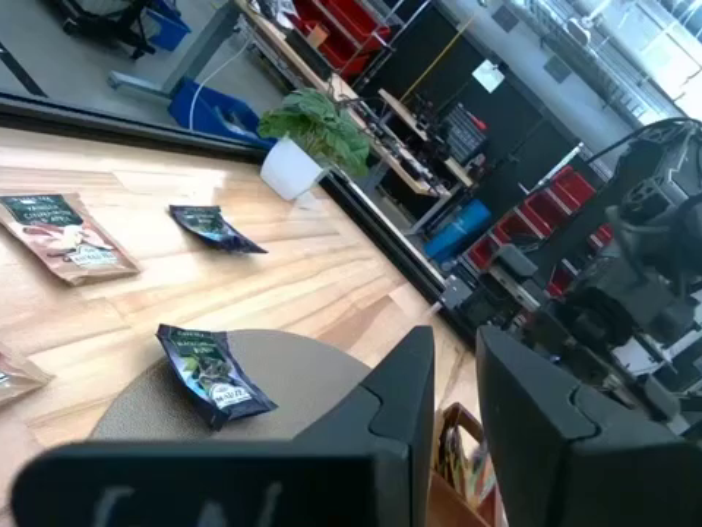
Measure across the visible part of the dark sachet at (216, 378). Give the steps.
Real span ≈ 6.8 cm
Edge pixels: (182, 329), (242, 416)
Span in the image = √((242 - 182)² + (416 - 329)²) = 106 px
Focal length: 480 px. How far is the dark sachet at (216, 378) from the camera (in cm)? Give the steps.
Distance from the camera = focal length × real span / span in the image = 480 × 6.8 / 106 = 30.8 cm
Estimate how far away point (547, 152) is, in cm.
447.9
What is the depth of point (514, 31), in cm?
450.3
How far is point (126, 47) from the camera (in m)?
2.82
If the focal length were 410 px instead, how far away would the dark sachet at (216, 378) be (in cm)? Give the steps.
Distance from the camera = focal length × real span / span in the image = 410 × 6.8 / 106 = 26.3 cm
